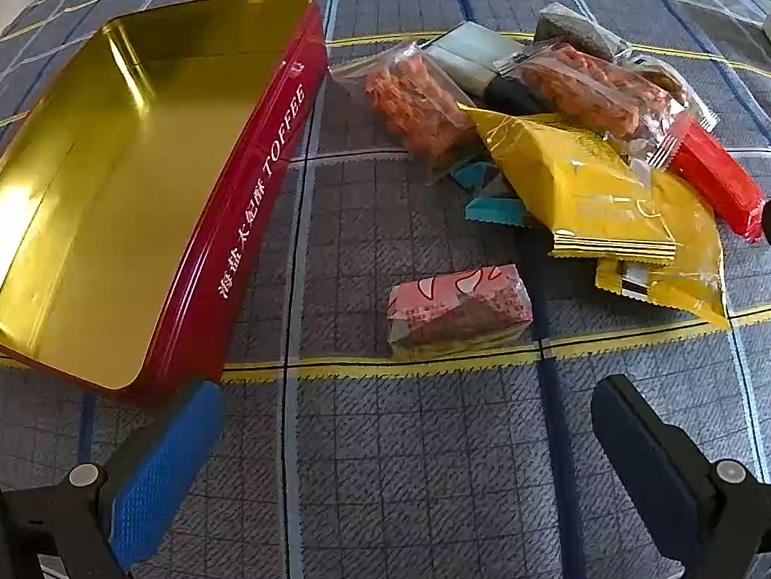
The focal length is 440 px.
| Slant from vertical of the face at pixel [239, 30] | 8 deg |
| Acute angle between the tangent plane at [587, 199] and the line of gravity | 68 deg |
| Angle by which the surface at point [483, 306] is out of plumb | 77 deg |
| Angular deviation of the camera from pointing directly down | 25 deg |
